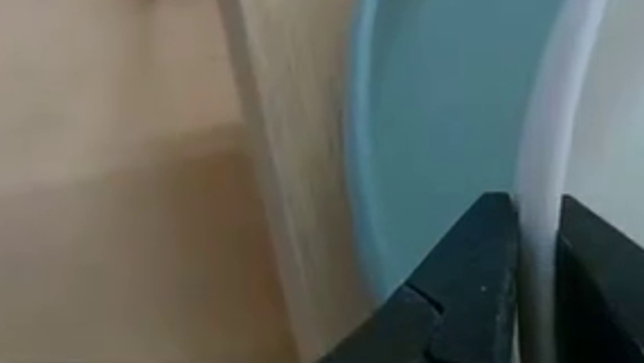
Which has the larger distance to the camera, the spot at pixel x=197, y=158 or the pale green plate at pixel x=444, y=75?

spot at pixel x=197, y=158

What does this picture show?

A close view of dark gripper jaws on the rim of a white dish, with a light blue round dish behind it and a tan, wood-like surface to the left.

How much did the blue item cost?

The photo doesn't show its price, so I can't tell.

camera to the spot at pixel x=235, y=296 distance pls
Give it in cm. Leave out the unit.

17.3

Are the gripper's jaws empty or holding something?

Holding something

